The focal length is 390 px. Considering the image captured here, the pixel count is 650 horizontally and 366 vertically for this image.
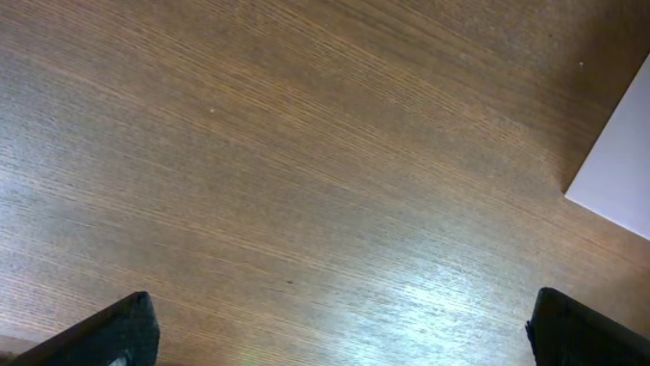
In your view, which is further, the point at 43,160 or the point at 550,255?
the point at 550,255

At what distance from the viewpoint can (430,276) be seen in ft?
1.07

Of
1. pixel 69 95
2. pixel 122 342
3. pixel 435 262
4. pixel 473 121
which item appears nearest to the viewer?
pixel 122 342

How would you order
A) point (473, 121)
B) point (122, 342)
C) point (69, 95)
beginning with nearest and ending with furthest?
point (122, 342) → point (69, 95) → point (473, 121)

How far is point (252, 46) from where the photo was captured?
25.1 cm

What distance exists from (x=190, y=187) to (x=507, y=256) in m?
0.27

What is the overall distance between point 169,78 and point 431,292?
0.26 meters

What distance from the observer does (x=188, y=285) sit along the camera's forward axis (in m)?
0.30

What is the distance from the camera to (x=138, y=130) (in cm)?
25.9

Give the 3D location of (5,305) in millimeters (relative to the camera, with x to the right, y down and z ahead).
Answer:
(-223, 85, 284)

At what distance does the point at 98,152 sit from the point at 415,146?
0.710ft

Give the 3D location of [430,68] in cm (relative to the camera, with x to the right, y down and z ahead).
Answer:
(7.5, -8.1, 27.0)

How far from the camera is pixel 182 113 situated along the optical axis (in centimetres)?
25.8

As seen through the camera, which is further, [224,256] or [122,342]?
[224,256]

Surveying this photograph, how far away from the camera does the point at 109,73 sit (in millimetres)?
246

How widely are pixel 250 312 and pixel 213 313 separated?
0.03m

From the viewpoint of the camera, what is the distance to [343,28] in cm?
25.4

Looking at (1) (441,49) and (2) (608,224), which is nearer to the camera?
(1) (441,49)

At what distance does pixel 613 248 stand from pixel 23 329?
49.0cm

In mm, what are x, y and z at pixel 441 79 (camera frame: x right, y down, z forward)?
(84, -75, 273)

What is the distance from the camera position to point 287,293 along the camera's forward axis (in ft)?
1.02

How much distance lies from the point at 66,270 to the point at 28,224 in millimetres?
40

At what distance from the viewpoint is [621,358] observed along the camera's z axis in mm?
63
